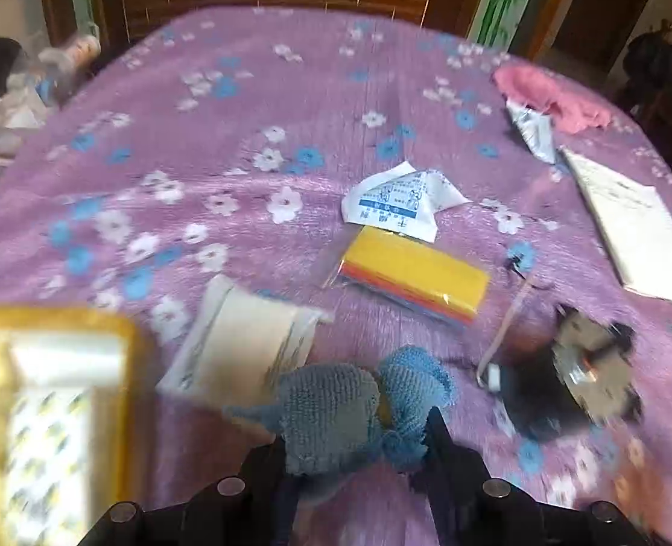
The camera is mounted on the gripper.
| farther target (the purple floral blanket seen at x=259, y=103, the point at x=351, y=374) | purple floral blanket seen at x=259, y=103 |
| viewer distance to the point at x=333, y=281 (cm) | 22.0 |
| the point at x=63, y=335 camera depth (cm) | 15.1 |
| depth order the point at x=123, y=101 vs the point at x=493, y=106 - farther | point at x=493, y=106 |
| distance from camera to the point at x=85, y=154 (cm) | 26.8 |
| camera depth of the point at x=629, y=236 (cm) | 29.0 |
